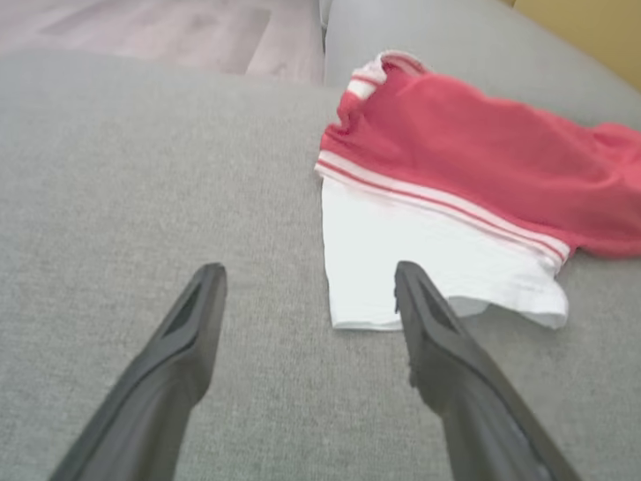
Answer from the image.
Prompt: Let me know the depth of the surface at (x=36, y=21).
(1) 149.8 centimetres
(2) 297.9 centimetres
(3) 75.3 centimetres
Response: (1) 149.8 centimetres

Prompt: Report the depth value at the surface at (x=297, y=16).
(1) 219.8 centimetres
(2) 448.3 centimetres
Response: (1) 219.8 centimetres

Prompt: What's the length of the vector from the surface at (x=357, y=300) to the surface at (x=628, y=215)?
(1) 18.5 centimetres
(2) 26.1 centimetres
Response: (1) 18.5 centimetres

Prompt: does the surface at (x=628, y=215) exceed 60 centimetres in distance from the camera
(1) Yes
(2) No
Response: (2) No

